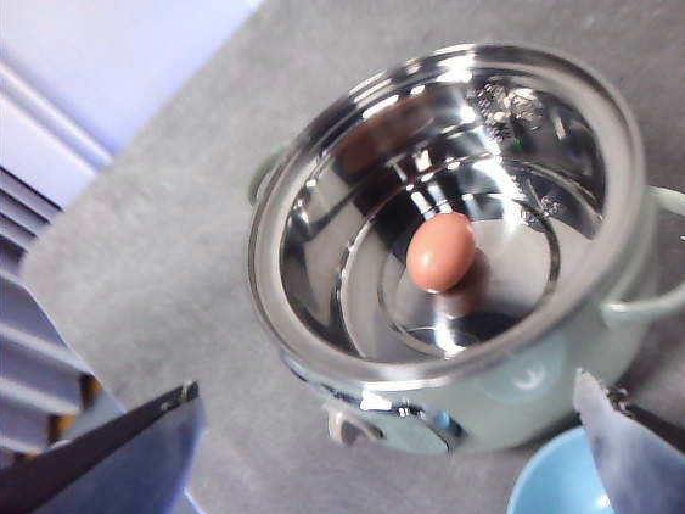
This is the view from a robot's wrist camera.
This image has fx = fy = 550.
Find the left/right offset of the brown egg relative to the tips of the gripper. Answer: It comes to 1.2 inches to the right.
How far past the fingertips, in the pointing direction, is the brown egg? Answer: 8.9 inches or so.
